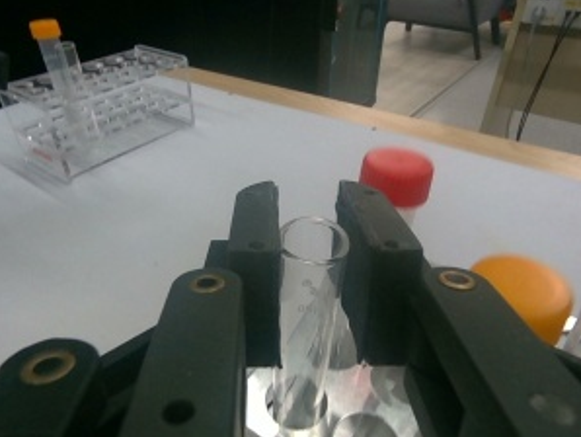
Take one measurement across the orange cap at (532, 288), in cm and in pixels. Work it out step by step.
Real span ≈ 1.8 cm
Opposite edges: (499, 256), (564, 319)
Span in pixels = sqrt((564 - 499)^2 + (319 - 256)^2) = 91 px
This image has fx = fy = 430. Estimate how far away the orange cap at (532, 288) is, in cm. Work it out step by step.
Distance from the camera = focal length * real span / span in pixels = 430 * 1.8 / 91 = 8.5 cm
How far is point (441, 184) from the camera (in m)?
0.366
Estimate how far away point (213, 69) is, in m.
1.568
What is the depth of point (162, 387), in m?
0.051
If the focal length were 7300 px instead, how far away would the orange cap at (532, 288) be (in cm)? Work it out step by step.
Distance from the camera = focal length * real span / span in pixels = 7300 * 1.8 / 91 = 144.4 cm
